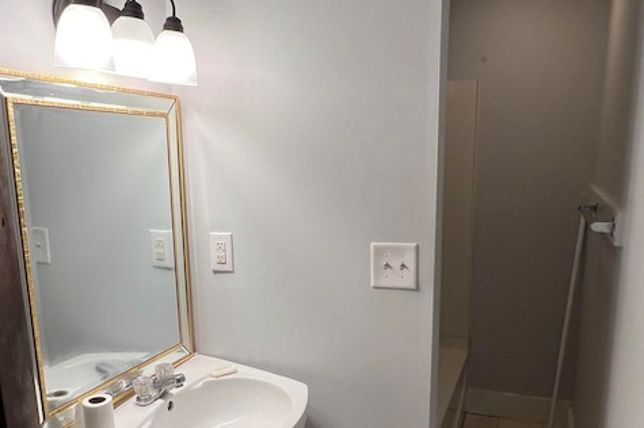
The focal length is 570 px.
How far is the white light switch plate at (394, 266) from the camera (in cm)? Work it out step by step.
Edges: (394, 242), (394, 290)
Actual size ~ 13.3 cm
Size in the image = 290 - 242 = 48 px
Distance from the camera = focal length * actual size / size in the image = 570 * 13.3 / 48 = 157.9 cm
